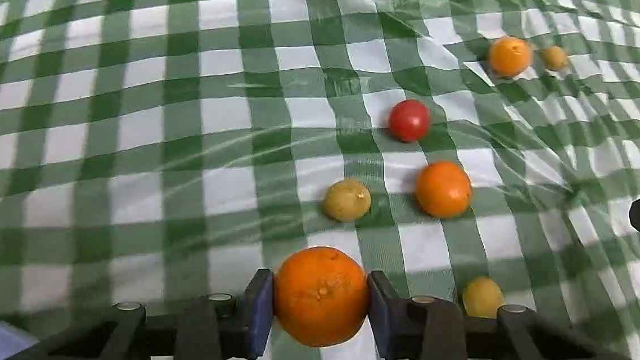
Prompt: Would the small yellow fruit at (x=348, y=200) need a longer hook than the small orange fruit at (x=320, y=286) to pull it in to the camera?
Response: yes

Prompt: Would a gripper starting at the left edge of the image have more or less risk of hitting the green-and-white checked cloth at (x=201, y=2) than one at the right edge?
Response: more

